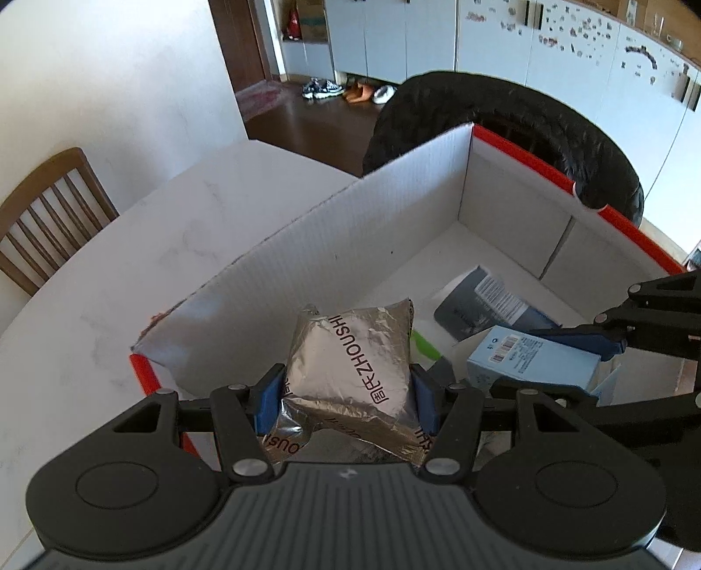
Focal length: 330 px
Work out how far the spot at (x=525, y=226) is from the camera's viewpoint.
238 millimeters or so.
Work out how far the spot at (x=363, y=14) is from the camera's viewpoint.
1512 millimeters or so.
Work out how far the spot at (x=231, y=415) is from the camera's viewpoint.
82 millimeters or so.
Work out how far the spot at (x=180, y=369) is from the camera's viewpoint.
165 millimeters or so.
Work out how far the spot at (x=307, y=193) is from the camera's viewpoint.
356 millimeters or so.
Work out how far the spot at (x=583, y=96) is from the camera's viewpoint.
1029 millimeters or so.
